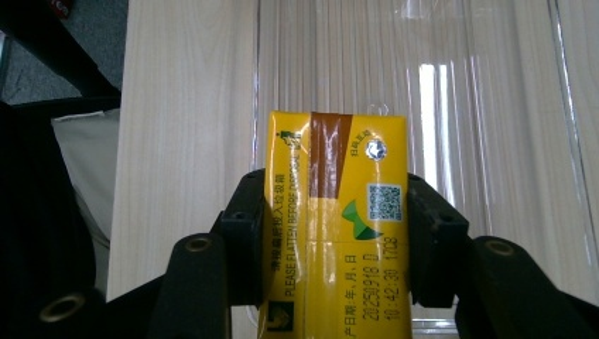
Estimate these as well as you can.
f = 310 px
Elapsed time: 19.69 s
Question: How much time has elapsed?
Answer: The elapsed time is 19.69 s.

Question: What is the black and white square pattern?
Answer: It is a QR code.

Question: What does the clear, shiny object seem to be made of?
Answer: It seems to be made of transparent plastic.

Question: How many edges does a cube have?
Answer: A cube has 12 edges.

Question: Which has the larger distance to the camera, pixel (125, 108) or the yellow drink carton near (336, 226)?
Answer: pixel (125, 108)

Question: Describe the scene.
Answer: A black gripper holds a yellow carton with printed text over a pale wood-grain table. A clear, shiny plastic object lies on the table behind it. Dark items and a grey floor are visible on the left.

